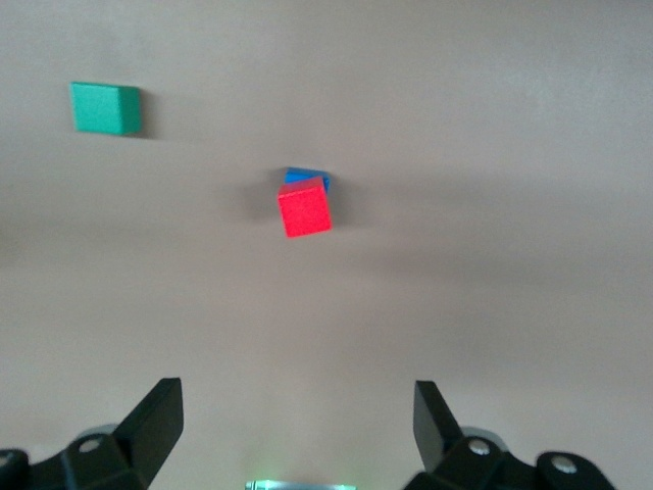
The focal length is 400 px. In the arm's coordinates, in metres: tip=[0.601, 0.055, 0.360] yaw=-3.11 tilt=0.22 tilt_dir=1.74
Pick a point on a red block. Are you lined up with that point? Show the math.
Red block: at (302, 199)
Where the gripper would land: (307, 219)
Offset right in the image ≈ -0.004 m
Offset up in the image ≈ 0.022 m
Image right, in the arm's axes = (cos(yaw), sin(yaw)) = (cos(-3.11), sin(-3.11)) = (-1.000, -0.032)
Image up, in the arm's axes = (-sin(yaw), cos(yaw)) = (0.032, -1.000)
Move = offset right * image right + offset up * image up = -0.004 * (-1.000, -0.032) + 0.022 * (0.032, -1.000) = (0.005, -0.022) m
Target = tip + move = (0.601, 0.055) + (0.005, -0.022) = (0.606, 0.033) m
Distance to move = sqrt(0.005^2 + (-0.022)^2) = 0.023 m
Lined up (within 0.02 m)? 0.023 >= 0.02, so no
